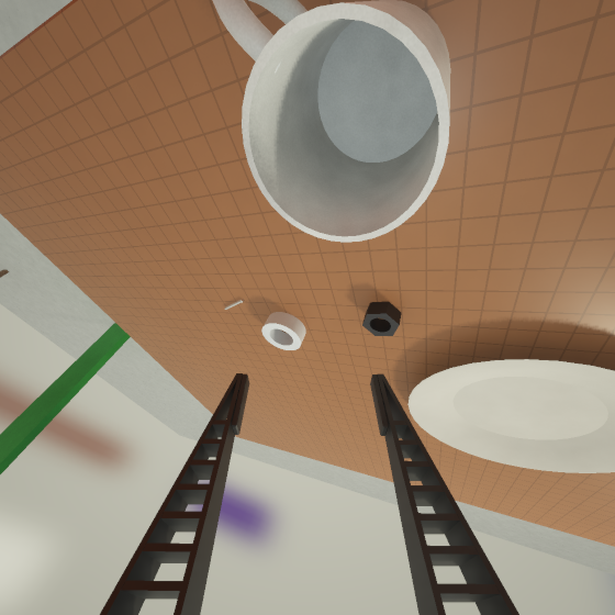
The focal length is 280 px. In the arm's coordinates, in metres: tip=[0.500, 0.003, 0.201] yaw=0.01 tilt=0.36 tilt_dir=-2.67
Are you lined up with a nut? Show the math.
Nut: at (380, 324)
Going straight down, the gripper lands at: (366, 224)
Error right in the image ≈ 0.032 m
Error up in the image ≈ -0.106 m
Image right, in the arm's axes = (cos(yaw), sin(yaw)) = (cos(0.01), sin(0.01)) = (1.000, 0.010)
Image up, in the arm's axes = (-sin(yaw), cos(yaw)) = (-0.010, 1.000)
Move = error right * image right + error up * image up = 0.032 * (1.000, 0.010) + (-0.106) * (-0.010, 1.000) = (0.033, -0.106) m
Target = tip + move = (0.500, 0.003) + (0.033, -0.106) = (0.533, -0.103) m
Length of the move = sqrt(0.033^2 + (-0.106)^2) = 0.111 m
Lined up (within 0.02 m)? 0.111 >= 0.02, so no
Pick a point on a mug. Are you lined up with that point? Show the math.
Mug: at (344, 112)
Going straight down, the gripper lands at: (366, 224)
Error right in the image ≈ -0.024 m
Error up in the image ≈ 0.074 m
Image right, in the arm's axes = (cos(yaw), sin(yaw)) = (cos(0.01), sin(0.01)) = (1.000, 0.010)
Image up, in the arm's axes = (-sin(yaw), cos(yaw)) = (-0.010, 1.000)
Move = error right * image right + error up * image up = -0.024 * (1.000, 0.010) + 0.074 * (-0.010, 1.000) = (-0.025, 0.074) m
Target = tip + move = (0.500, 0.003) + (-0.025, 0.074) = (0.475, 0.077) m
Length of the move = sqrt((-0.025)^2 + 0.074^2) = 0.078 m
Lined up (within 0.02 m)? 0.078 >= 0.02, so no
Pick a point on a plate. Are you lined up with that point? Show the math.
Plate: at (523, 413)
Going straight down, the gripper lands at: (366, 224)
Error right in the image ≈ 0.213 m
Error up in the image ≈ -0.201 m
Image right, in the arm's axes = (cos(yaw), sin(yaw)) = (cos(0.01), sin(0.01)) = (1.000, 0.010)
Image up, in the arm's axes = (-sin(yaw), cos(yaw)) = (-0.010, 1.000)
Move = error right * image right + error up * image up = 0.213 * (1.000, 0.010) + (-0.201) * (-0.010, 1.000) = (0.215, -0.199) m
Target = tip + move = (0.500, 0.003) + (0.215, -0.199) = (0.715, -0.196) m
Length of the move = sqrt(0.215^2 + (-0.199)^2) = 0.293 m
Lined up (within 0.02 m)? 0.293 >= 0.02, so no
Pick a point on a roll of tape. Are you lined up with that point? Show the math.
Roll of tape: at (280, 336)
Going straight down, the gripper lands at: (366, 224)
Error right in the image ≈ -0.085 m
Error up in the image ≈ -0.177 m
Image right, in the arm's axes = (cos(yaw), sin(yaw)) = (cos(0.01), sin(0.01)) = (1.000, 0.010)
Image up, in the arm's axes = (-sin(yaw), cos(yaw)) = (-0.010, 1.000)
Move = error right * image right + error up * image up = -0.085 * (1.000, 0.010) + (-0.177) * (-0.010, 1.000) = (-0.083, -0.178) m
Target = tip + move = (0.500, 0.003) + (-0.083, -0.178) = (0.417, -0.175) m
Length of the move = sqrt((-0.083)^2 + (-0.178)^2) = 0.196 m
Lined up (within 0.02 m)? 0.196 >= 0.02, so no
